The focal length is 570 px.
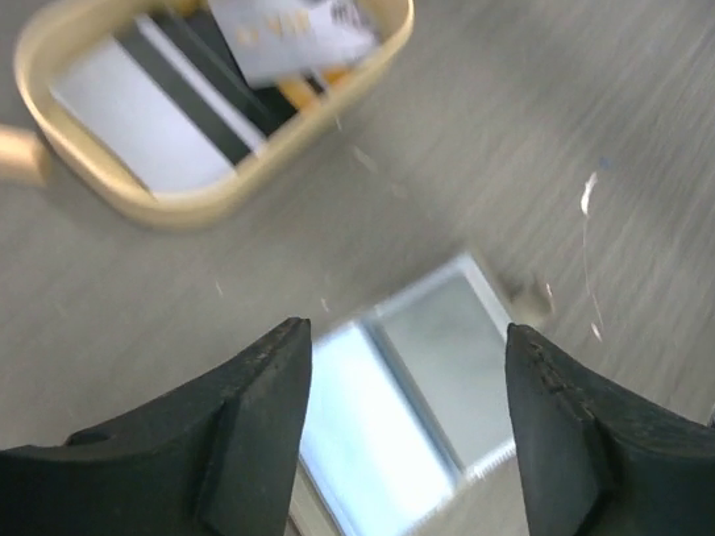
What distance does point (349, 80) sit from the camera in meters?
0.275

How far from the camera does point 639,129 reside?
378mm

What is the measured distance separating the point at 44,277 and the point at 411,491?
0.620 ft

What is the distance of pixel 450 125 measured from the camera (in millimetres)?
337

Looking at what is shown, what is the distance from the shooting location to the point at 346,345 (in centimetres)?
27.0

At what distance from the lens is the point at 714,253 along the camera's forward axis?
1.210 ft

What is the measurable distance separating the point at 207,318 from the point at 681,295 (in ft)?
0.957

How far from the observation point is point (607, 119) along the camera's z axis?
1.221 ft

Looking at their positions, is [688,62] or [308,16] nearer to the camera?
[308,16]

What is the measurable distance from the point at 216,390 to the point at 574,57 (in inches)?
14.56

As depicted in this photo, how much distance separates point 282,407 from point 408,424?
0.160 metres

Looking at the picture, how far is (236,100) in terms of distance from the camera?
28.3cm

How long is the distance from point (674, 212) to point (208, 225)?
301 mm

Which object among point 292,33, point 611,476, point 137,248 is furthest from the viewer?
point 292,33

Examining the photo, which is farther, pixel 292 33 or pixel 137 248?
pixel 292 33

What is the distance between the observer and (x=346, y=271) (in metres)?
0.298

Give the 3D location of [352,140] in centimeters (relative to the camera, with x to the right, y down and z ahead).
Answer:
(-0.2, -7.1, 31.8)

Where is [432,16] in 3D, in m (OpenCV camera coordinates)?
(0.048, -0.159, 0.354)

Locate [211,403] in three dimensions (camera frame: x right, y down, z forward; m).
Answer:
(-0.022, 0.021, 0.091)

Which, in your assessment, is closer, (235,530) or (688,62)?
(235,530)

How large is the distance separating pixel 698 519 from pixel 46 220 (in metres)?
0.280

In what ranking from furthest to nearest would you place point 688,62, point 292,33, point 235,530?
point 688,62 → point 292,33 → point 235,530

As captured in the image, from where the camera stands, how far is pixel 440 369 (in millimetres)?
272
